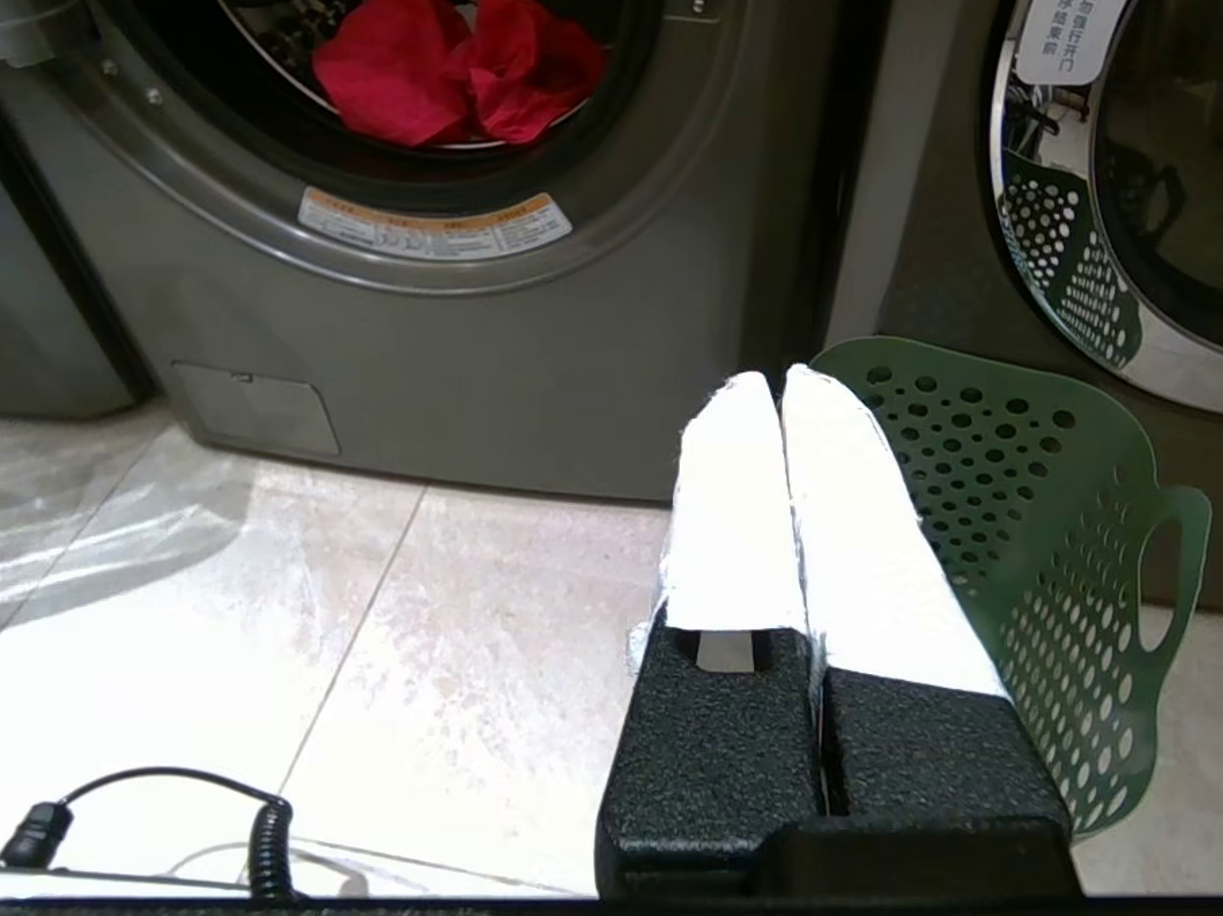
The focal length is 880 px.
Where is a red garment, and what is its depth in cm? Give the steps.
Position in the image: (399, 103)
Edge pixels: (314, 58), (449, 56)
Size in pixels = sqrt((449 - 314)**2 + (58 - 56)**2) = 135 px
Actual size ~ 11.7 cm
Distance = focal length * actual size / size in pixels = 880 * 11.7 / 135 = 76.3 cm
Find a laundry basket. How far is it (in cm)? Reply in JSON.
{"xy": [1023, 451], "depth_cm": 77.3}
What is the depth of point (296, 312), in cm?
82.4
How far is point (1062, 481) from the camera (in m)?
0.76
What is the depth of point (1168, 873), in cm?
76.3
